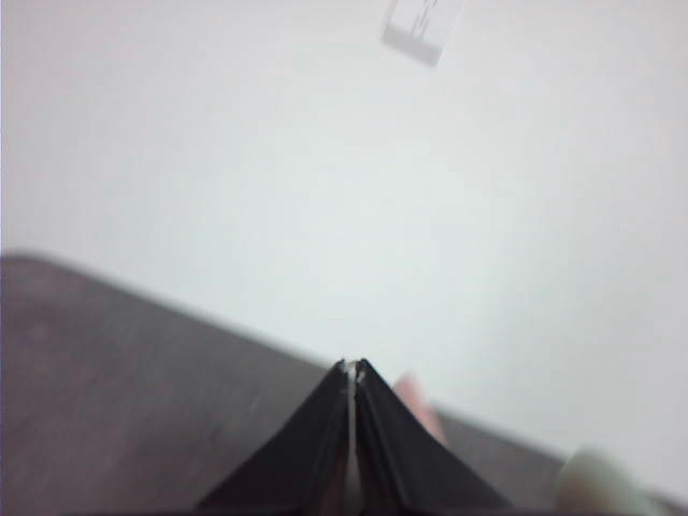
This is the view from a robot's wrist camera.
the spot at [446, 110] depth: 707 millimetres
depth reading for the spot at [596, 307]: 776 millimetres
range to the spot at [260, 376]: 632 millimetres
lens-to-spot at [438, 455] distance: 79 millimetres
